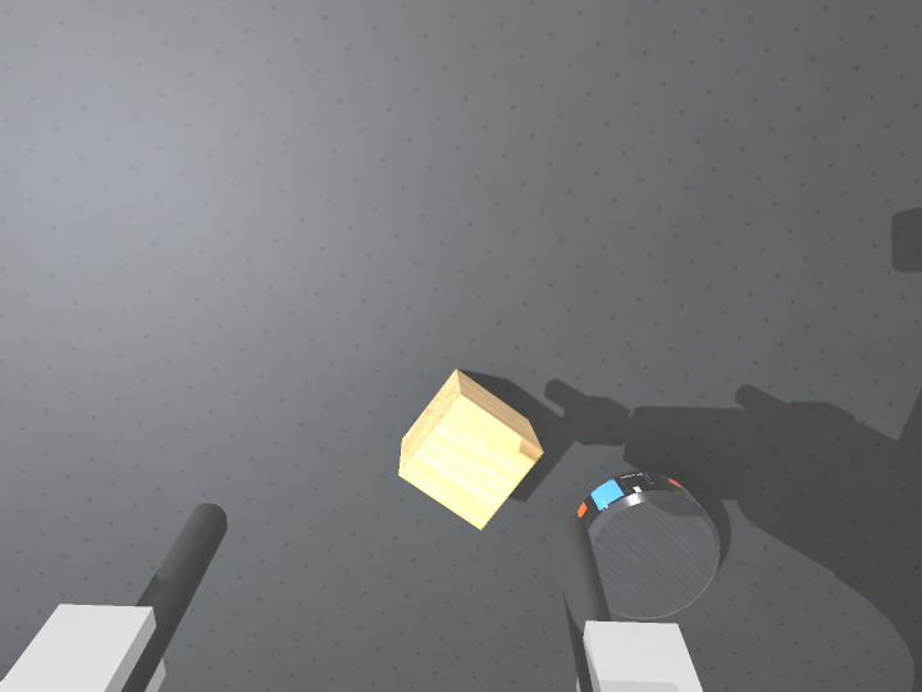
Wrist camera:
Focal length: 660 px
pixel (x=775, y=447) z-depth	41.7 cm.
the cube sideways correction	Right 2.2 cm.
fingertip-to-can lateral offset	Right 12.9 cm.
